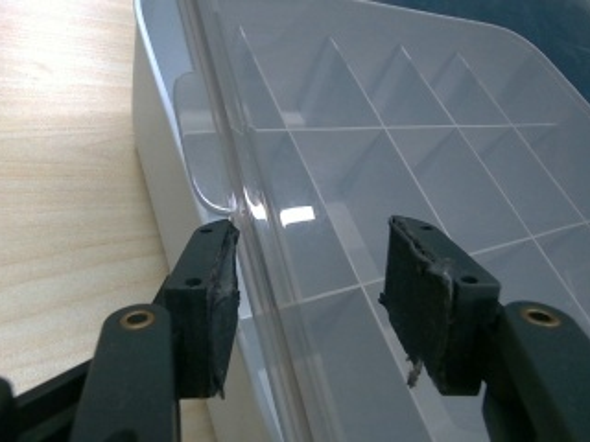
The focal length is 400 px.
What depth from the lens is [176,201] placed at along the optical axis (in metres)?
0.155

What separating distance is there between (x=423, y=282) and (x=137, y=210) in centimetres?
16.2

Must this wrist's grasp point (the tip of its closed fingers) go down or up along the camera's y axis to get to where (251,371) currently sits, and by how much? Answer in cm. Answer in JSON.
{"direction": "down", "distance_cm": 2.6}

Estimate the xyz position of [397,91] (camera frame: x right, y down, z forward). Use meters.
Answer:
(0.063, -0.080, 0.249)

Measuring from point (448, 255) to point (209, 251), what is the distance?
49 mm

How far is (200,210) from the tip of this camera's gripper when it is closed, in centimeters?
3.6

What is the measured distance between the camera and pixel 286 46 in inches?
8.55

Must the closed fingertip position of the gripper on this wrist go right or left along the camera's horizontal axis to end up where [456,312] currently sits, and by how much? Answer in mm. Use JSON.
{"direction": "right", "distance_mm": 23}

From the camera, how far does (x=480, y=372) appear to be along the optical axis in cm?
7.5

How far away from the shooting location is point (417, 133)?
24.3cm

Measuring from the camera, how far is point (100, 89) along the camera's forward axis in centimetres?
23.3

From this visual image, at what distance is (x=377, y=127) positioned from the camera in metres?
0.234

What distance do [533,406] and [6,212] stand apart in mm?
203

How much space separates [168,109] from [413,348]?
0.108 m

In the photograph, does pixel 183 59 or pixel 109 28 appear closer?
pixel 183 59

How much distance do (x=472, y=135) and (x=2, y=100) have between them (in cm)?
27.4

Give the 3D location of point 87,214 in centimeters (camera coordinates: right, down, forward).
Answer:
(-10.1, -0.3, 19.0)

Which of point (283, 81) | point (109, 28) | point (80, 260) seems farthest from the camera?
point (109, 28)

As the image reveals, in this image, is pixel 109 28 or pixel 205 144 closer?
pixel 205 144

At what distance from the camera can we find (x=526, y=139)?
0.276 metres

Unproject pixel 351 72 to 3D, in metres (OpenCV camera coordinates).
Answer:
(0.033, -0.087, 0.235)

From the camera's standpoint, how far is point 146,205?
0.675ft

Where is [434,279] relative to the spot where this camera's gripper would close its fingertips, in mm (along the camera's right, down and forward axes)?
(21, 5, -35)

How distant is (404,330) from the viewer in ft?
0.297

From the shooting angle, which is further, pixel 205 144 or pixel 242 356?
pixel 205 144

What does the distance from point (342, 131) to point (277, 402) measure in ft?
0.554

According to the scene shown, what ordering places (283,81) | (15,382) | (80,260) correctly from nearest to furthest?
(15,382)
(80,260)
(283,81)
